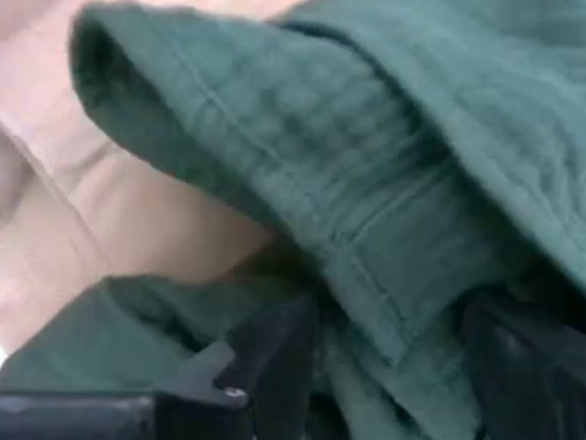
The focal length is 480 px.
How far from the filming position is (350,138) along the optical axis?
0.291 ft

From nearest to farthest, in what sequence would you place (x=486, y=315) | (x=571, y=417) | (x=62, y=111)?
(x=571, y=417), (x=486, y=315), (x=62, y=111)

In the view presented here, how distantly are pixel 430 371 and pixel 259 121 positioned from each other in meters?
0.063

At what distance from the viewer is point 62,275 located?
0.159m

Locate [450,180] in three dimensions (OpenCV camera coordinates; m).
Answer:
(0.030, -0.007, 0.089)

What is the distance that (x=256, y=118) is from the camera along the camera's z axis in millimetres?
89

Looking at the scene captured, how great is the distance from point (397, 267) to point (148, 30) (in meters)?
0.066

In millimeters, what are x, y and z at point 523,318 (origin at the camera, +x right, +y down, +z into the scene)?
(39, 17, 79)

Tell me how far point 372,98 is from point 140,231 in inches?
3.45

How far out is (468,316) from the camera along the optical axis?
94 mm

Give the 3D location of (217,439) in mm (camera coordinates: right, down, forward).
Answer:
(-7, 22, 48)

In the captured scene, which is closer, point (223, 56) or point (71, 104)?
point (223, 56)

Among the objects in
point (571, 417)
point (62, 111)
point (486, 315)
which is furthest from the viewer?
point (62, 111)

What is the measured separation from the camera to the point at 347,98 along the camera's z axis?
0.088m

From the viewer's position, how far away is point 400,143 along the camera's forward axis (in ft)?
0.293

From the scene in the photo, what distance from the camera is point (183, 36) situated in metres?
0.092

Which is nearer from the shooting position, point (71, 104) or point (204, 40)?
point (204, 40)

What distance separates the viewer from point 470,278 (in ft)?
0.303

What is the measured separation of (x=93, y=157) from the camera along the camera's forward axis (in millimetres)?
145

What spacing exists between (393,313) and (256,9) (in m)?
0.118

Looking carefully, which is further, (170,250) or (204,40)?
(170,250)

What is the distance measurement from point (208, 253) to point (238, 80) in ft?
0.228

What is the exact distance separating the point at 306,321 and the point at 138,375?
52mm
